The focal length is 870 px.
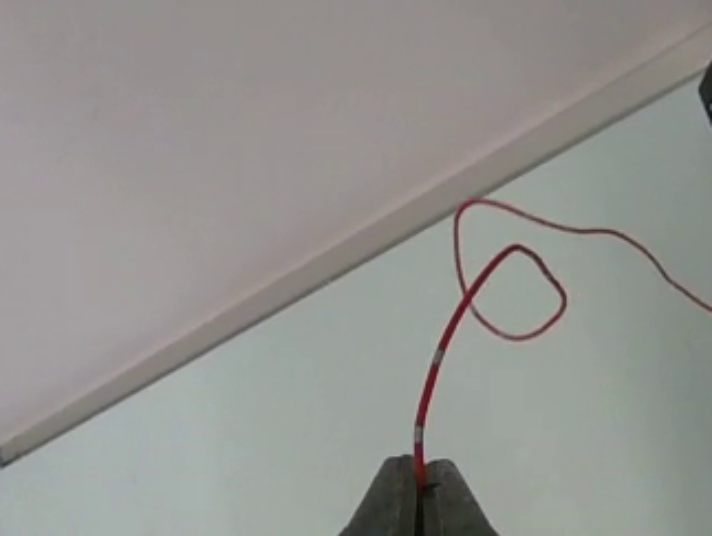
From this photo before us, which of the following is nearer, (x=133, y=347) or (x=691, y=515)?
(x=691, y=515)

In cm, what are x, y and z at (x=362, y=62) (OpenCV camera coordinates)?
(0.5, -11.0, 48.6)

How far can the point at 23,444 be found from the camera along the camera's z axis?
0.965 meters

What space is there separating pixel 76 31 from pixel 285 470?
363mm

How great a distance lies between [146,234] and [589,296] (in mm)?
304

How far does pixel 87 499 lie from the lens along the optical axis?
2.791 ft

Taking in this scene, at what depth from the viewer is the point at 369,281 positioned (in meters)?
0.637

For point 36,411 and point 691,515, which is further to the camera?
point 36,411

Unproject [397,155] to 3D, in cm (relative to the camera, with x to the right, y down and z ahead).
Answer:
(2.8, -7.2, 57.8)

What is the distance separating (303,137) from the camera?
1.773ft

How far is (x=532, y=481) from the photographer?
509mm

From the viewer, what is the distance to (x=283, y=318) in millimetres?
697

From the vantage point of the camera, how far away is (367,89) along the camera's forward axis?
507mm

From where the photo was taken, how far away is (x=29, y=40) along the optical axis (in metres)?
0.429

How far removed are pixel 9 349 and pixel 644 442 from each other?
0.540 metres

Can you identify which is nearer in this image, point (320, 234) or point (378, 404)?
point (378, 404)

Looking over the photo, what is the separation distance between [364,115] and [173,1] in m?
0.144

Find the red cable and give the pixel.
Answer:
(435, 378)
